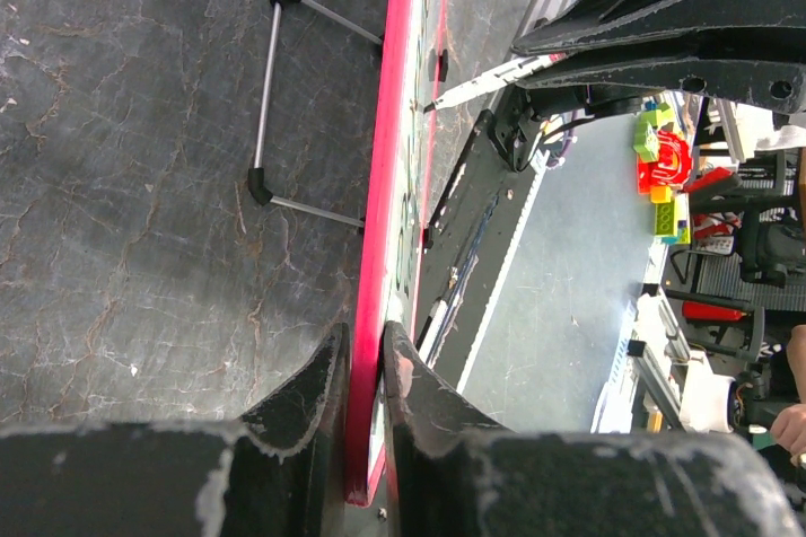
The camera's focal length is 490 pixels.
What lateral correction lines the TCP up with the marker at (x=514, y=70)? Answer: 2.9 inches to the right.
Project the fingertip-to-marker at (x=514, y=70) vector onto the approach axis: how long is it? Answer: 5.8 inches.
